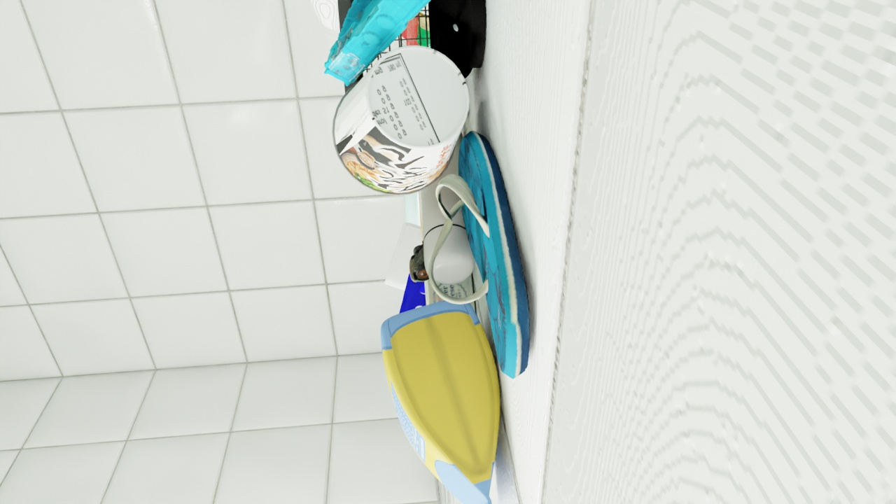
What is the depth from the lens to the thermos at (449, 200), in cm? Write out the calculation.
Edge pixels: (454, 149), (453, 284)
Real size parallel to the image plane: about 14.9 cm
Size in pixels = sqrt((454 - 453)^2 + (284 - 149)^2) = 135 px
Focal length: about 640 px
Depth = focal length * real size / size in pixels = 640 * 14.9 / 135 = 70.6 cm
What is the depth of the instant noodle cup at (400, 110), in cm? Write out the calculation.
Edge pixels: (403, 46), (402, 194)
Real size parallel to the image plane: about 13.3 cm
Size in pixels = sqrt((403 - 402)^2 + (194 - 46)^2) = 148 px
Depth = focal length * real size / size in pixels = 640 * 13.3 / 148 = 57.5 cm
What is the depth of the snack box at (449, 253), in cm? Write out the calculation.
Edge pixels: (447, 190), (457, 300)
Real size parallel to the image plane: about 14.5 cm
Size in pixels = sqrt((457 - 447)^2 + (300 - 190)^2) = 110 px
Depth = focal length * real size / size in pixels = 640 * 14.5 / 110 = 84.4 cm
